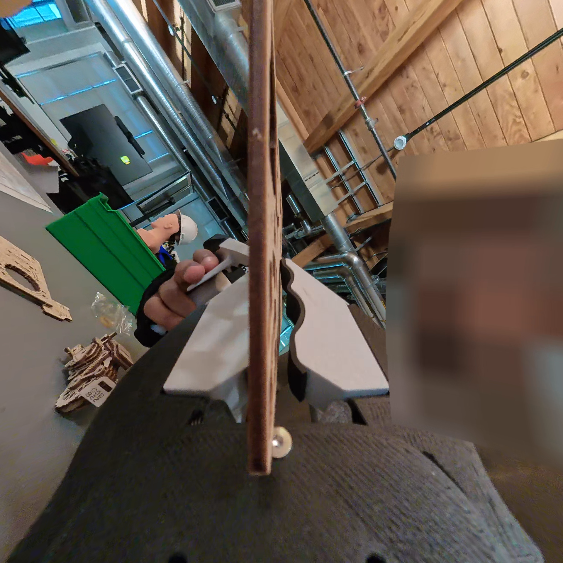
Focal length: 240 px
Range to the point at (464, 119)?
[a] 201 centimeters [b] 318 centimeters
-> [a]
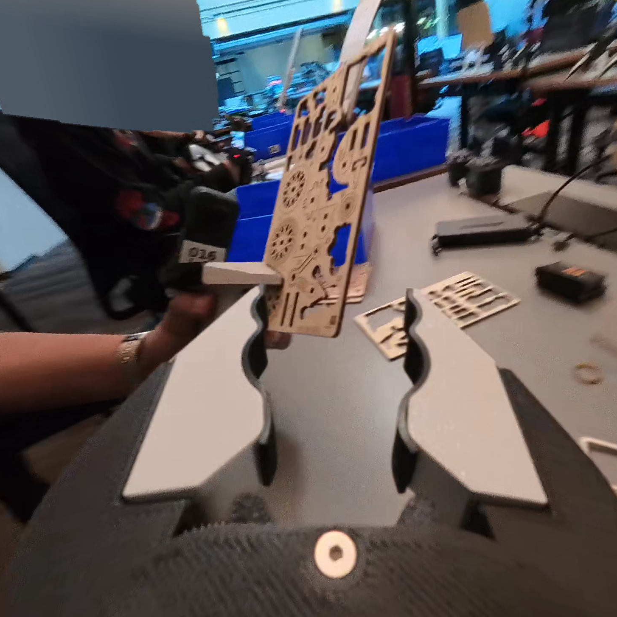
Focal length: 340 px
Range to the point at (199, 313)?
[a] 45 centimeters [b] 79 centimeters [c] 25 centimeters [d] 139 centimeters
-> [c]
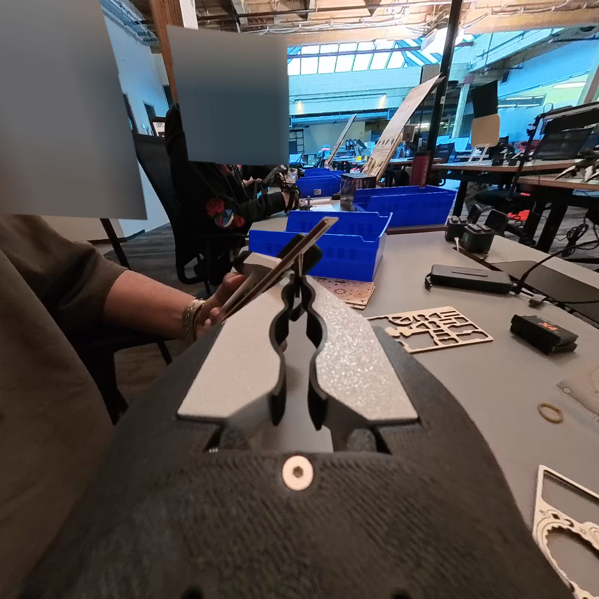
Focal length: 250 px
Range to the point at (372, 432)?
[a] 6 centimeters [b] 3 centimeters [c] 11 centimeters
-> [a]
